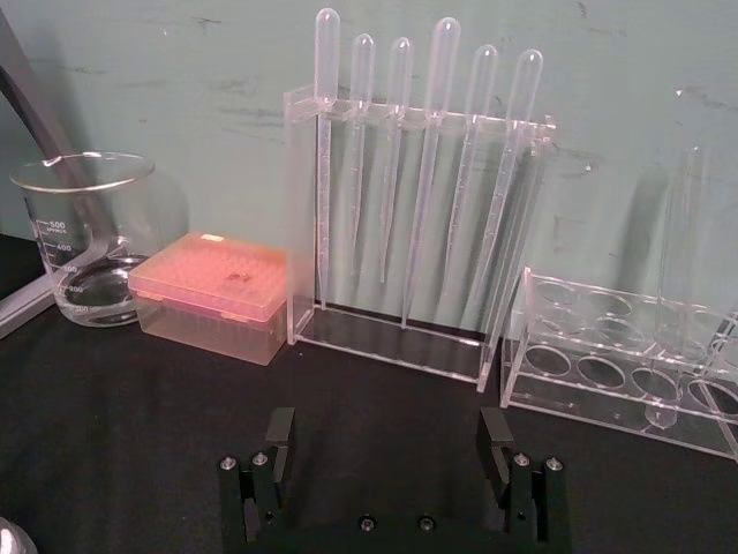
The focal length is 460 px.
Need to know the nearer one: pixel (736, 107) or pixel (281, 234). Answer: Pixel (736, 107)
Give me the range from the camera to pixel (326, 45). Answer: 29.5 cm
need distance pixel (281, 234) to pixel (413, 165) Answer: 13.3 cm
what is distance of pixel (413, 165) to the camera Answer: 32.7 cm
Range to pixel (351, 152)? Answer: 33.4 cm
